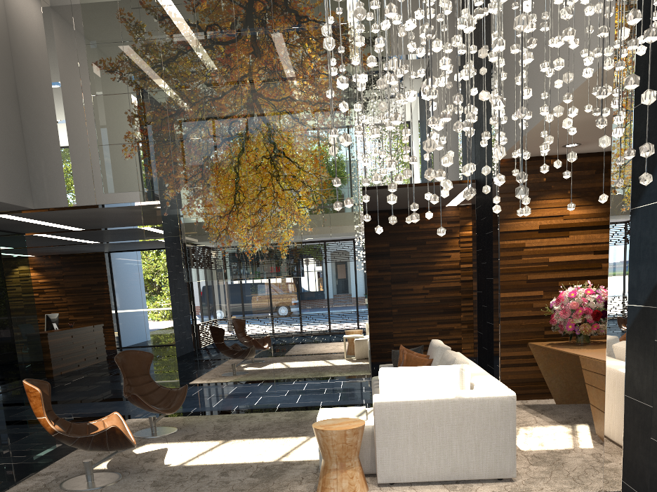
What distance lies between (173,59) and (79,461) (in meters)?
4.88

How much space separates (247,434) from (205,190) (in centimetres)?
319

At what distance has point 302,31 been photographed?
7912 mm

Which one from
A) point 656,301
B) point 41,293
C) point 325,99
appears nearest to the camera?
point 656,301

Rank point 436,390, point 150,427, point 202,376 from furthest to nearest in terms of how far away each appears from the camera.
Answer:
1. point 202,376
2. point 150,427
3. point 436,390

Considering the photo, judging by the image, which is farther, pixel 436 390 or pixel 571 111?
pixel 436 390

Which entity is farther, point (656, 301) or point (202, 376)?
point (202, 376)

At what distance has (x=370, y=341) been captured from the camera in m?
11.4

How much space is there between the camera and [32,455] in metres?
5.80

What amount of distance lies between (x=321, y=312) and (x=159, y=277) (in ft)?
34.7

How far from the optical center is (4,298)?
1090cm

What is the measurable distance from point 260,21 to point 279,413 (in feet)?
15.1

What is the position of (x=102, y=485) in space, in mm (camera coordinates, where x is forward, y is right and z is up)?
(4641, -1848, -1910)

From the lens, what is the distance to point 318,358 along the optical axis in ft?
28.2

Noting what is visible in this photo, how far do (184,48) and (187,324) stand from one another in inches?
137

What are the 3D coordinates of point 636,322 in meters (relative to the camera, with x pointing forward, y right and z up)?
(3.53, 1.81, -0.44)

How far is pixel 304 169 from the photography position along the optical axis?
25.7 ft

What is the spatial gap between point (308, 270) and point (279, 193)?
1.32 m

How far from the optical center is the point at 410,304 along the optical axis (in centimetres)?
1147

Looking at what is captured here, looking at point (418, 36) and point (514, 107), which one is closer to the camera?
point (514, 107)

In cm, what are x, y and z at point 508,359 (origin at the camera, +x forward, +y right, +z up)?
(711, 215, -132)

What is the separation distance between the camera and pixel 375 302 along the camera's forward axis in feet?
37.7

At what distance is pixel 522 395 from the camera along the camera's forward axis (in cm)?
706
